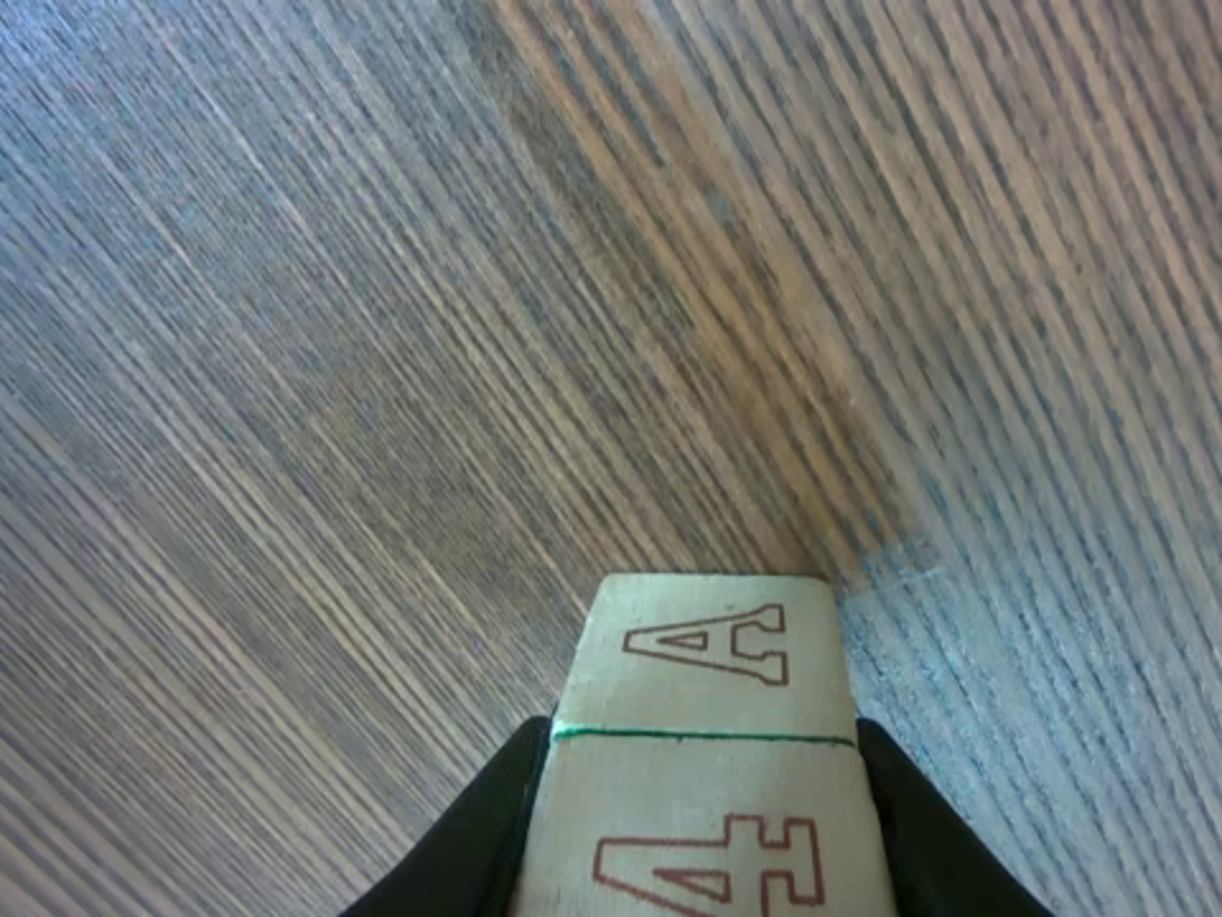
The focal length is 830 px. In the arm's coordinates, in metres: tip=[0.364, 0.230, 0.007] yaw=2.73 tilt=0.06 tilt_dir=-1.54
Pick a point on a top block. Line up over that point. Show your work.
Top block: pixel (709, 650)
Spot straight below the gripper: (707, 664)
Error right in the picture ≈ 0.001 m
Error up in the picture ≈ 0.013 m
Picture right, in the arm's axes = (cos(yaw), sin(yaw)) = (cos(2.73), sin(2.73)) = (-0.916, 0.400)
Picture up, in the arm's axes = (-sin(yaw), cos(yaw)) = (-0.400, -0.916)
Move = error right × picture right + error up × picture up = 0.001 × (-0.916, 0.400) + 0.013 × (-0.400, -0.916) = (-0.006, -0.012) m
Goal = tip + move = (0.364, 0.230) + (-0.006, -0.012) = (0.358, 0.218) m
Distance to move = √((-0.006)² + (-0.012)²) = 0.013 m
Already lined up (within 0.02 m)? 0.013 < 0.02, so yes
